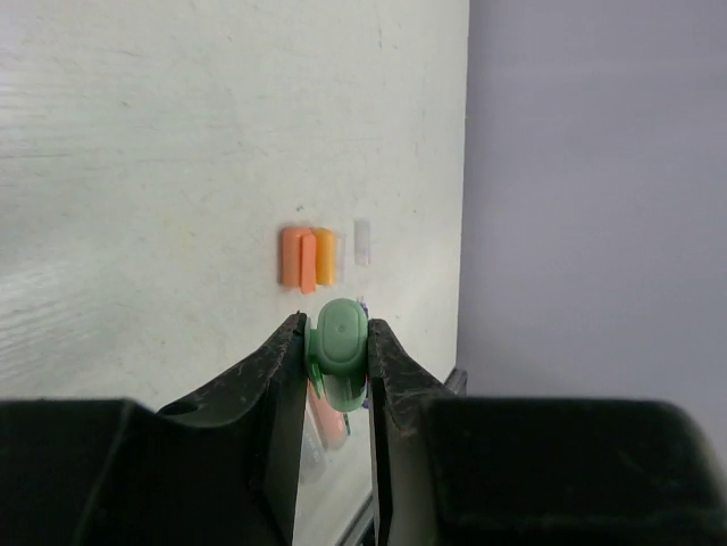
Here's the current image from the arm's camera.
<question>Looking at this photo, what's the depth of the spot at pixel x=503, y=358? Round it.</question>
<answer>The depth is 77 cm.</answer>
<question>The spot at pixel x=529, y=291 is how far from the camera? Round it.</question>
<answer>The depth is 71 cm.</answer>
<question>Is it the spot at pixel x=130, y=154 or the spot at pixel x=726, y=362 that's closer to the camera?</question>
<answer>The spot at pixel x=130, y=154, I think.</answer>
